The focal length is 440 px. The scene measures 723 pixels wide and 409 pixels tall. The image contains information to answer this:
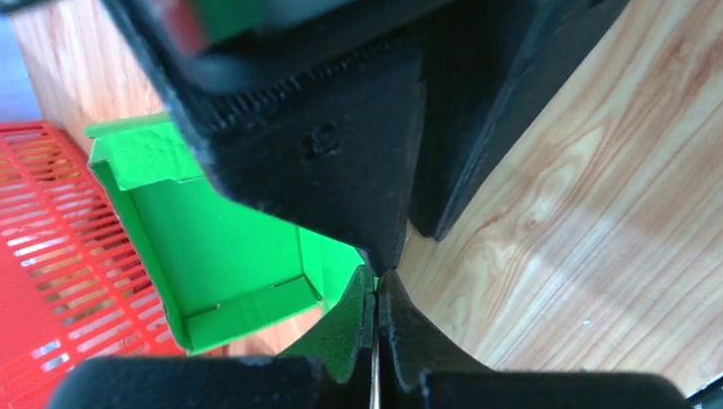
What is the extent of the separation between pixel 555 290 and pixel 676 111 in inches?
2.90

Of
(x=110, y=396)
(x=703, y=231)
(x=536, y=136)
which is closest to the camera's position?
(x=110, y=396)

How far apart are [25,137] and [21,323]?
0.865 feet

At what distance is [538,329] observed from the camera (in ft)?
0.556

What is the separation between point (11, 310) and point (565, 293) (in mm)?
415

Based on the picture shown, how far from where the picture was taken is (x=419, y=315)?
0.098m

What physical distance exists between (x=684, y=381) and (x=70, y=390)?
0.560ft

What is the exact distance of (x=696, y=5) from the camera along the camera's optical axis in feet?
0.337

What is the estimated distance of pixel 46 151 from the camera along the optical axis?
51.0 cm

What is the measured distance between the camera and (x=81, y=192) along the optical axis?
0.479 metres

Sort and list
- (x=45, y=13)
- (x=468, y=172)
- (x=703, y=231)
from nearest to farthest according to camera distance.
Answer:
(x=468, y=172), (x=703, y=231), (x=45, y=13)

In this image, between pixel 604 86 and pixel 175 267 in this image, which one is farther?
pixel 175 267

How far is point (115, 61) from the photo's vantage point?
366mm

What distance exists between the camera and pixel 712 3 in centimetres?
10.1

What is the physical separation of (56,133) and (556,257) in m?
0.590

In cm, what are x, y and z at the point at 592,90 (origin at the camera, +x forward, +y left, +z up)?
(12.6, -6.8, 3.4)

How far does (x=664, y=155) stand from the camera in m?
0.118

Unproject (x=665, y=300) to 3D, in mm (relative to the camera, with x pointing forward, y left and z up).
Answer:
(131, -96, -30)

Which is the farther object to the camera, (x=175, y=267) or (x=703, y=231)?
(x=175, y=267)

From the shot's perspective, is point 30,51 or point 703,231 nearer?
point 703,231

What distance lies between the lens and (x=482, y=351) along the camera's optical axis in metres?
0.196

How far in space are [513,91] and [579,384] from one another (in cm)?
4.3

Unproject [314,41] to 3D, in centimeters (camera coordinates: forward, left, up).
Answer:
(3.7, 0.4, 1.3)
